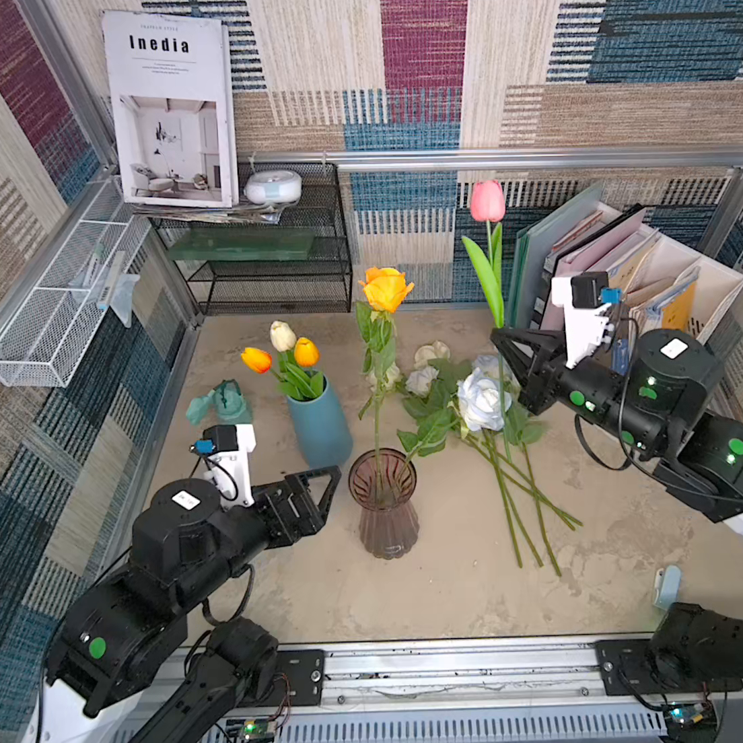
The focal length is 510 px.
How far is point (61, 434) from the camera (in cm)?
81.7
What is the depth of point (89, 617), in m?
0.419
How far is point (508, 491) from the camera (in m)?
0.932
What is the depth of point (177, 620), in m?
0.437
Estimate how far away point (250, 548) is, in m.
0.523
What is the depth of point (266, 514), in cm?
54.0
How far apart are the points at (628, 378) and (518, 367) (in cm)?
14.2
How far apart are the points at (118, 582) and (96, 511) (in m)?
0.532
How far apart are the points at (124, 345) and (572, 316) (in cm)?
87.4
